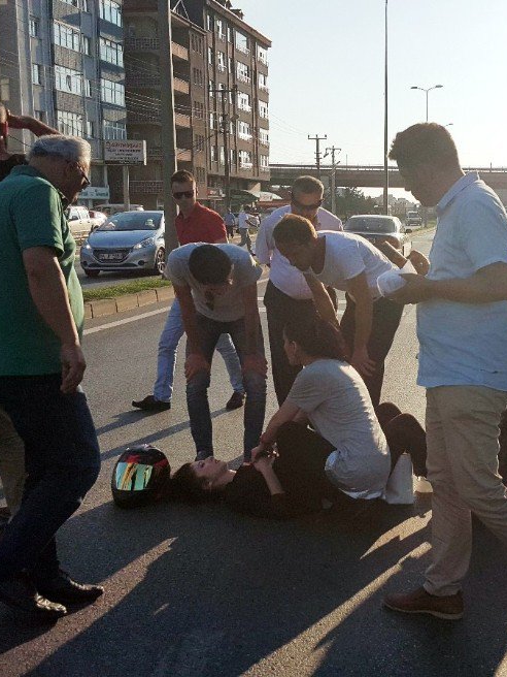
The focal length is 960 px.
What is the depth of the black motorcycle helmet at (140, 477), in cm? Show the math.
Endpoints: (141, 444), (141, 507)
True span: about 32.6 cm
Span in pixels = 507 - 444 = 63 px
Depth = focal length * true span / span in pixels = 960 * 32.6 / 63 = 496.8 cm
